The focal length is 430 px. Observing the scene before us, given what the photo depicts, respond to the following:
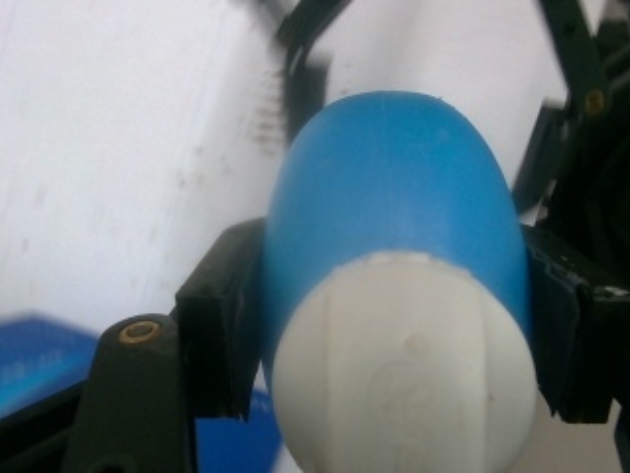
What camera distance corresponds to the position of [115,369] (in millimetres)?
64

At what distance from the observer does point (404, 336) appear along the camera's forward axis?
0.062m

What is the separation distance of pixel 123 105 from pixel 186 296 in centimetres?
35.7

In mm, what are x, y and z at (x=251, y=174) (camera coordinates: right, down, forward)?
(-53, -52, 366)

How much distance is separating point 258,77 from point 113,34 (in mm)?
133

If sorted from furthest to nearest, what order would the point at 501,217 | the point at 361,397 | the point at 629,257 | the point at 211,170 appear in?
the point at 629,257 > the point at 211,170 > the point at 501,217 > the point at 361,397

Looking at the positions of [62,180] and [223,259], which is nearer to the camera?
[223,259]

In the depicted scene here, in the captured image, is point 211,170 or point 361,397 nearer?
point 361,397

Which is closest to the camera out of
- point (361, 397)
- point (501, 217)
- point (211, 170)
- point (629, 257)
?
point (361, 397)

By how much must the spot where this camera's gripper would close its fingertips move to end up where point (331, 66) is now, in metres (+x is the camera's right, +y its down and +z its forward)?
(-0.002, -0.151, 0.247)

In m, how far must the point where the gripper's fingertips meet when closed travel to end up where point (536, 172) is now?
0.084

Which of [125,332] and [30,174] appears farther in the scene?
[30,174]

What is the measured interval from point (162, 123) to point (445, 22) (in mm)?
254

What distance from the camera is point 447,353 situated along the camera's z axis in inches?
2.38

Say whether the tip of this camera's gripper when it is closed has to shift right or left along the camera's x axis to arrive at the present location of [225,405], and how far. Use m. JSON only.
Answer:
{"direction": "left", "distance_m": 0.033}

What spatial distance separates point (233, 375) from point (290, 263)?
0.075ft

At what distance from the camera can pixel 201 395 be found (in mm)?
79

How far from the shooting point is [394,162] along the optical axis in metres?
0.084

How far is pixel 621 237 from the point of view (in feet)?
1.412

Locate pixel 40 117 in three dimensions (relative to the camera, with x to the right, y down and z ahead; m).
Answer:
(-0.238, -0.104, 0.384)

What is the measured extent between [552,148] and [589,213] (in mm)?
369

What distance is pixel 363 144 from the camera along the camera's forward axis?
8.9 centimetres

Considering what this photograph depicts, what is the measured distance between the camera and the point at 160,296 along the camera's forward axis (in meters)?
0.374

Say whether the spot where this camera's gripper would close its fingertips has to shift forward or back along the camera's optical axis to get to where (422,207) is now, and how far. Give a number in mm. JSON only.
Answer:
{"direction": "back", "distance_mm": 35}

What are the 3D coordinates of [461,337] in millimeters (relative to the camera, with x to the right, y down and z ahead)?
(22, 15, 61)

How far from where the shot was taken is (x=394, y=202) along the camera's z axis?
0.078 meters

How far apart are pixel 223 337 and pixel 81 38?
0.403m
